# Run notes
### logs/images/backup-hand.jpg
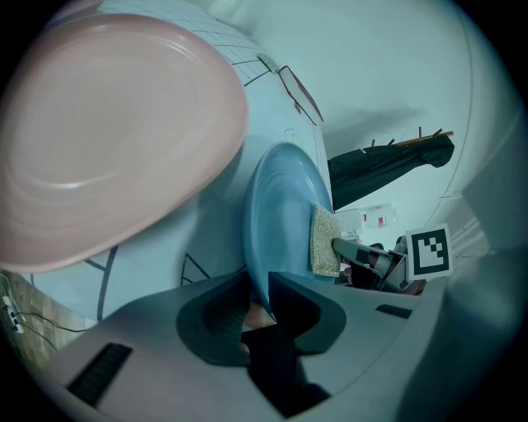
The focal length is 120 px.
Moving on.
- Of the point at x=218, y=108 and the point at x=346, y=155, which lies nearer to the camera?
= point at x=218, y=108
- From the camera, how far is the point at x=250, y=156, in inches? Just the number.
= 5.4
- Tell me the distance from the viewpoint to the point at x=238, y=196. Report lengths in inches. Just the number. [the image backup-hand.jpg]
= 4.6
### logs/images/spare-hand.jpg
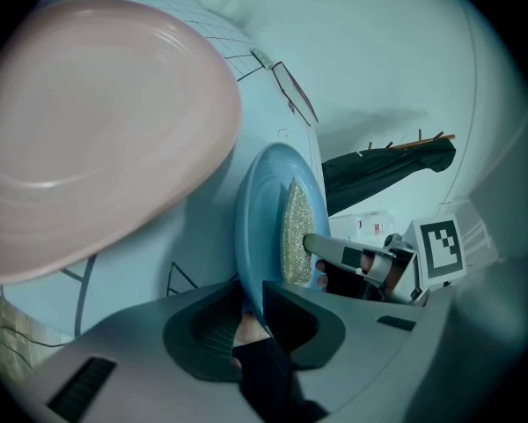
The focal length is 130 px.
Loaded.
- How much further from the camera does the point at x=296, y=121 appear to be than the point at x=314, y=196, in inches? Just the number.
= 5.4
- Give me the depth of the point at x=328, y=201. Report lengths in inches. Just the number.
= 33.8
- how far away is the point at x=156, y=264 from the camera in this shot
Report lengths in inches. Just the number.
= 2.3
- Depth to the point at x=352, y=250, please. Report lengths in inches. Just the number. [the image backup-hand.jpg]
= 6.7
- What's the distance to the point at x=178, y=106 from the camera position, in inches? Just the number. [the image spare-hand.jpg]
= 3.1
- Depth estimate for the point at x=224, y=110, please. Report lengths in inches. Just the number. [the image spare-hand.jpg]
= 3.7
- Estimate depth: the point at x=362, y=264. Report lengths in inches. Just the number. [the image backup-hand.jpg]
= 5.9
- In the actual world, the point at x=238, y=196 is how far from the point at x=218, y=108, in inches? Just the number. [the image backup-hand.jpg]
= 3.5
